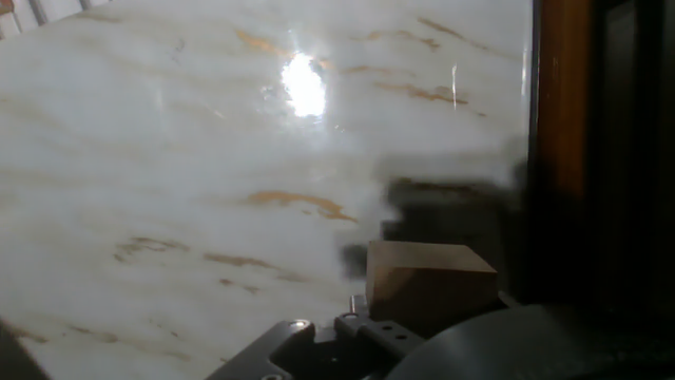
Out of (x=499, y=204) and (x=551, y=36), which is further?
(x=499, y=204)

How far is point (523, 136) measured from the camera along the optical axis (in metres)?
0.469

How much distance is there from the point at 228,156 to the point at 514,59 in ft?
0.954

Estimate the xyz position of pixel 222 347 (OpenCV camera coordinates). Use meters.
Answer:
(-0.126, 0.160, 0.492)

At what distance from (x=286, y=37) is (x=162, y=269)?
259 mm

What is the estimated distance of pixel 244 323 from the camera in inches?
19.26

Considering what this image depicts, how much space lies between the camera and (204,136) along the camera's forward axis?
46.2 centimetres

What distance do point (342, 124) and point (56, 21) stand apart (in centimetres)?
28.2

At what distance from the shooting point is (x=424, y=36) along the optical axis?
0.453m

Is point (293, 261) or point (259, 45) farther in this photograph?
point (293, 261)

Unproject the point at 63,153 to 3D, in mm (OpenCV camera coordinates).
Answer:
(-270, -37, 461)

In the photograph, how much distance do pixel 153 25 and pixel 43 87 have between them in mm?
120

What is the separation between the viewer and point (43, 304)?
18.98 inches

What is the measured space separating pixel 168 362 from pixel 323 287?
17.8 cm

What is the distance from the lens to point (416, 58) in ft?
1.495

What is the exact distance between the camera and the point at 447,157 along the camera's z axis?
1.542 ft

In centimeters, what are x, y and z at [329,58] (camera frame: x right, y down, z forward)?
(-1.4, -12.7, 45.4)

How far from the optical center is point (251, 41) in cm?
45.0

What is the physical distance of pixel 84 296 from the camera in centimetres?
48.2

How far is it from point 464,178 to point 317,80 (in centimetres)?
17.3

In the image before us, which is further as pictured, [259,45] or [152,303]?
[152,303]
